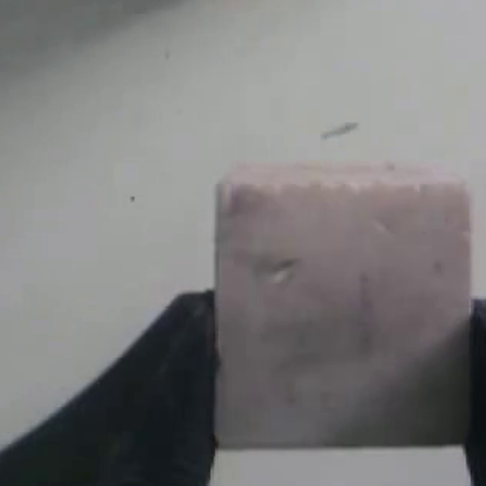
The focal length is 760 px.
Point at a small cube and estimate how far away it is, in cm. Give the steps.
Pixel: (342, 288)
Edge pixels: (217, 307), (469, 307)
Size in pixels = 469 - 217 = 252 px
True size ≈ 3.6 cm
Depth = focal length × true size / size in pixels = 760 × 3.6 / 252 = 10.9 cm
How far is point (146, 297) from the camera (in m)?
0.261
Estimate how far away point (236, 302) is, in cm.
10.8
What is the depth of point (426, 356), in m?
0.109
